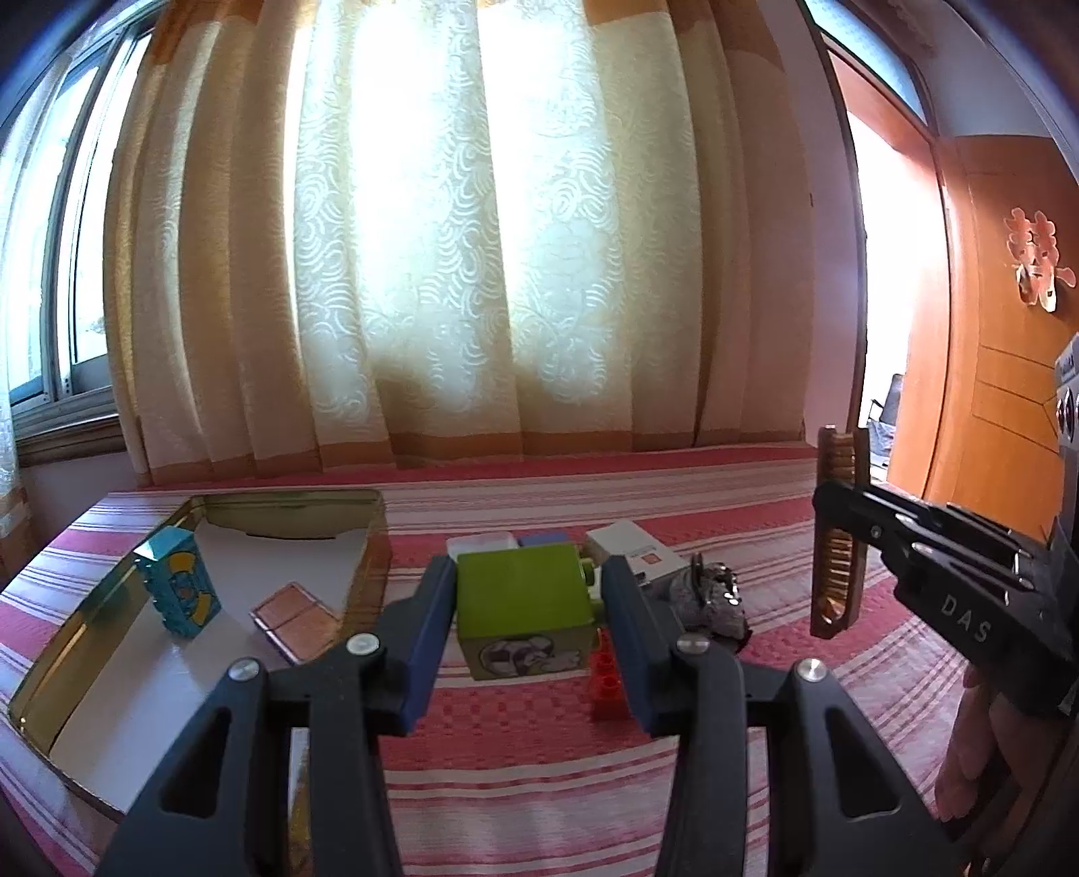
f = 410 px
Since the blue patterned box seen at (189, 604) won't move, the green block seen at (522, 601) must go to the left in the image to meet it.
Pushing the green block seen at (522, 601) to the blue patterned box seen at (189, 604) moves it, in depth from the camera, farther
